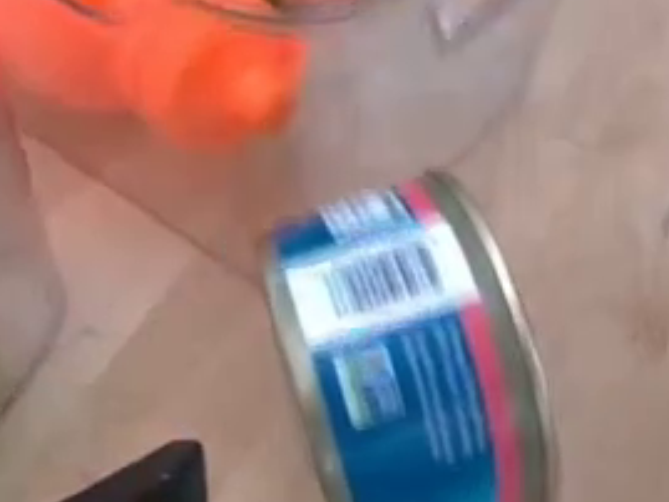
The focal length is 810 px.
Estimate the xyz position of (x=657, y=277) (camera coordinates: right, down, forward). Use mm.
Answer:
(104, 8, 252)

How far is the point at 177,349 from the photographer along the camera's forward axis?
0.779ft

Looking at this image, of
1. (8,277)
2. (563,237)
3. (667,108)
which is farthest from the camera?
(667,108)

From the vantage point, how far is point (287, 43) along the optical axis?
9.08 inches

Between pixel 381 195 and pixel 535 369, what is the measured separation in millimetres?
53

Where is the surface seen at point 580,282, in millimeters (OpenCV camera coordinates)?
(78, 10, 251)

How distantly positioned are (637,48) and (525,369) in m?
0.21

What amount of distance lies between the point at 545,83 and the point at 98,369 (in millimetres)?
190

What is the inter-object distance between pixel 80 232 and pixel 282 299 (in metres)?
0.12

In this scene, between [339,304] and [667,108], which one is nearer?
[339,304]

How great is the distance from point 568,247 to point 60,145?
169 millimetres

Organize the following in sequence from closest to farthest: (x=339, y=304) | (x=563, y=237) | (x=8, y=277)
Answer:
(x=339, y=304) < (x=8, y=277) < (x=563, y=237)

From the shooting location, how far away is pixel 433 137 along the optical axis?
0.28 meters

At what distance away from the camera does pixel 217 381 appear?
231 mm

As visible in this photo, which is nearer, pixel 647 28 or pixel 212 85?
pixel 212 85

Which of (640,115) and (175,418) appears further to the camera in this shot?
(640,115)

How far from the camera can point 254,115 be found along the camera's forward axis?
0.23 meters

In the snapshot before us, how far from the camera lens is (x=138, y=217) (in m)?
0.27

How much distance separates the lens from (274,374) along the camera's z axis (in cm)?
23.2

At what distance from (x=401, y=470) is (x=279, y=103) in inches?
4.71

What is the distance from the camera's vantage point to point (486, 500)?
0.16 meters

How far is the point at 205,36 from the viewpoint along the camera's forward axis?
22.9cm

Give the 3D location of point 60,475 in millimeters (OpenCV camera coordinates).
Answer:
(-72, 60, 215)
